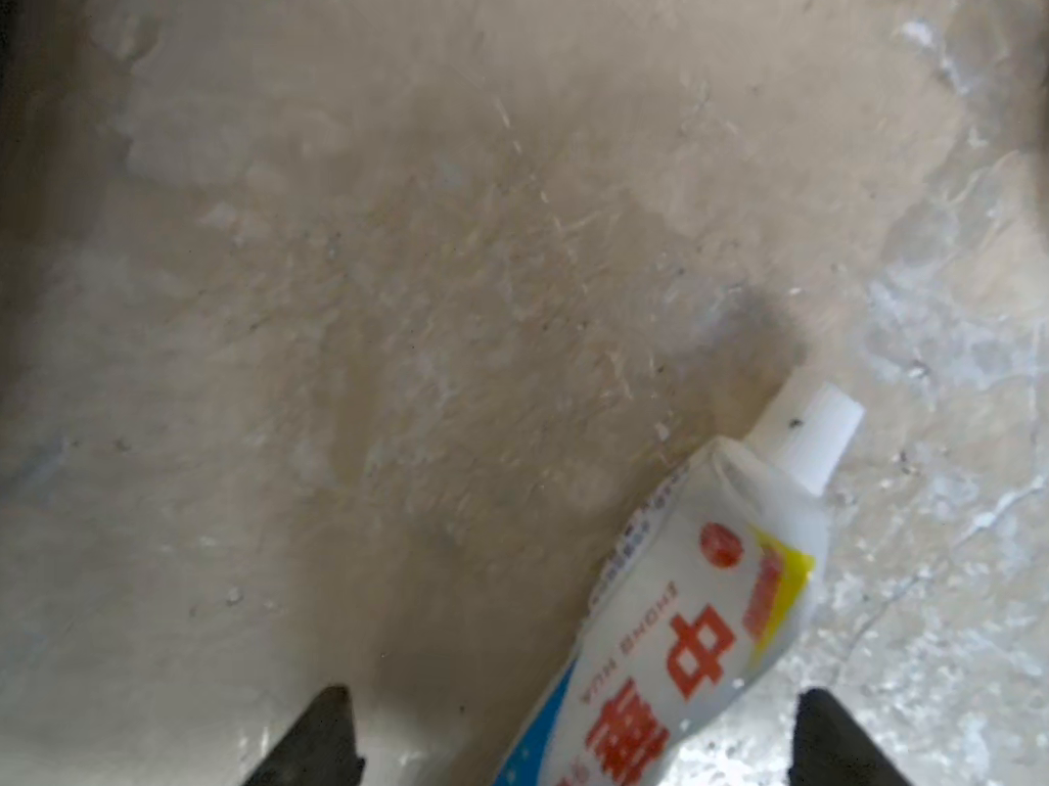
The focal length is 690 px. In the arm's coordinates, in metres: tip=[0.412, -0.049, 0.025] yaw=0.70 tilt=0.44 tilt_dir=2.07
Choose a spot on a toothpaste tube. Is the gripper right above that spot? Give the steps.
Toothpaste tube: at (699, 603)
Spot straight below the gripper: (576, 733)
Error right in the picture ≈ 0.016 m
Error up in the picture ≈ 0.018 m
Picture right, in the arm's axes = (cos(yaw), sin(yaw)) = (cos(0.70), sin(0.70)) = (0.765, 0.644)
Picture up, in the arm's axes = (-sin(yaw), cos(yaw)) = (-0.644, 0.765)
Move = error right · picture right + error up · picture up = 0.016 · (0.765, 0.644) + 0.018 · (-0.644, 0.765) = (0.001, 0.024) m
New position = tip + move = (0.412, -0.049) + (0.001, 0.024) = (0.413, -0.025) m
Length of the move = √(0.001² + 0.024²) = 0.024 m
Lined up (within 0.02 m)? 0.024 ≥ 0.02, so no
